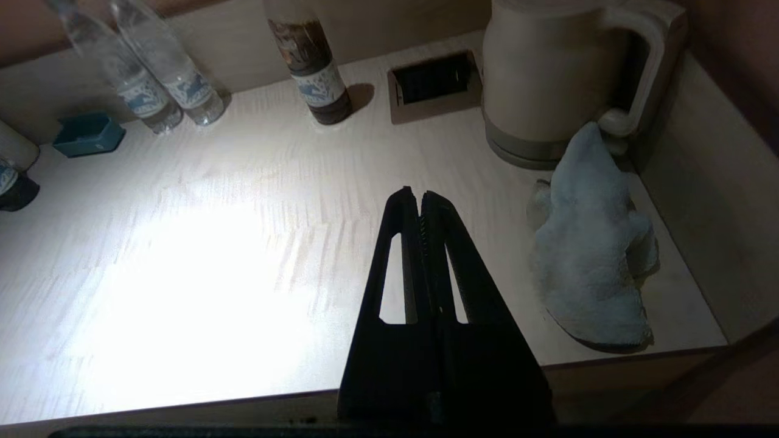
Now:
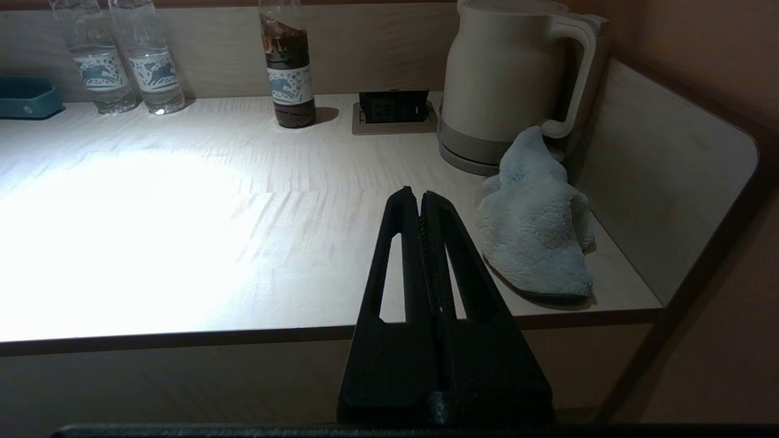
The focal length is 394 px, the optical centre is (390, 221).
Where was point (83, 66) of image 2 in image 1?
[126, 98]
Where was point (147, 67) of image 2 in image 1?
[180, 88]
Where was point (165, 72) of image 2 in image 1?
[196, 85]
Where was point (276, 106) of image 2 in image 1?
[310, 107]
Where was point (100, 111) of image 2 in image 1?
[154, 130]
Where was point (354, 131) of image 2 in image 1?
[393, 119]
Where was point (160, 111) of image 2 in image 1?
[205, 120]
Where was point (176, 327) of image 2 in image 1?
[281, 388]
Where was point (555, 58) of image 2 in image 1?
[614, 49]
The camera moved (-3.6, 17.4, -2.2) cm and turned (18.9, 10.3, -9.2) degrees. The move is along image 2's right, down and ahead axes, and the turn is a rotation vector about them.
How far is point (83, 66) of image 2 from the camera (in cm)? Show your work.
Same point in image 1: (126, 98)
Lens distortion: small
Corrected for the turn = (126, 98) rotated by (-18.9, -10.3, 9.2) degrees = (48, 175)
Disparity in y = 175 - 66 = 109 px
Pixels from centre = 175 - 221 = -46 px
Depth = (focal length * move down - pixels from centre * move ahead) / disparity = (394 * 17.4 - (-46) * (-2.2)) / 109 = (6855.6 - 101.2) / 109 = 6754.4 / 109 = 62.0 cm
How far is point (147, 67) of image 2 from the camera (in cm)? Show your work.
Same point in image 1: (180, 88)
Lens distortion: small
Corrected for the turn = (180, 88) rotated by (-18.9, -10.3, 9.2) degrees = (114, 177)
Disparity in y = 177 - 67 = 110 px
Pixels from centre = 177 - 221 = -44 px
Depth = (focal length * move down - pixels from centre * move ahead) / disparity = (394 * 17.4 - (-44) * (-2.2)) / 110 = (6855.6 - 96.8) / 110 = 6758.8 / 110 = 61.4 cm
